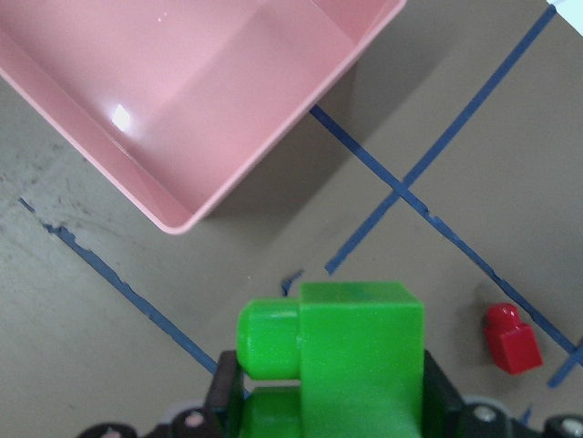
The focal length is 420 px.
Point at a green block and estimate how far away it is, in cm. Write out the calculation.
Pixel: (349, 338)
Edges: (240, 360), (422, 360)
Span in the image = 422 - 240 = 182 px
Actual span ≈ 5.7 cm
Depth = focal length · actual span / span in the image = 420 · 5.7 / 182 = 13.2 cm
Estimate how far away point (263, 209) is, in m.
0.392
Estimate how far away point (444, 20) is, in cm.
40.5
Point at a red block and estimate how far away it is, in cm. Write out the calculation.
Pixel: (511, 338)
Edges: (500, 303), (521, 372)
Span in the image = √((521 - 500)² + (372 - 303)²) = 72 px
Actual span ≈ 6.2 cm
Depth = focal length · actual span / span in the image = 420 · 6.2 / 72 = 36.2 cm
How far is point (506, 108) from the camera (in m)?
0.408
